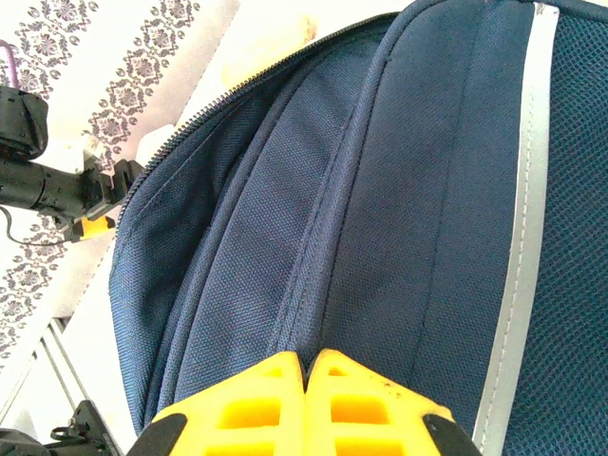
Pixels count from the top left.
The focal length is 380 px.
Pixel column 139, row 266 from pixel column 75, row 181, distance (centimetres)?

42.3 cm.

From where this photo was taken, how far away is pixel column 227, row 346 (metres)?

0.113 m.

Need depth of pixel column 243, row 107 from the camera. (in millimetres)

131 mm.

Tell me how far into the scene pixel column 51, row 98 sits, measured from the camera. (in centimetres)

57.1 cm.

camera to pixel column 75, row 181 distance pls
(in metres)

0.464 m.

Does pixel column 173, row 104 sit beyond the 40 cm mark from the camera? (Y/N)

Y.

